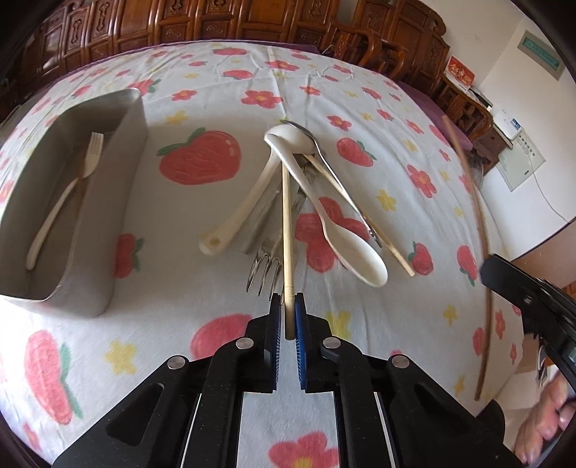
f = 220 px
From the lens, the point at 103,316 is about eleven centimetres away.
The 3D distance between the point at 444,216 and the point at 103,316 comes to thirty-seven centimetres.
The point at 187,348 has a depth from the camera of twelve centimetres.
The camera sees the point at 275,210 at a depth of seventeen centimetres.
Comparing how far the point at 453,304 and the point at 444,216 are from the camera, the nearer is the point at 453,304.
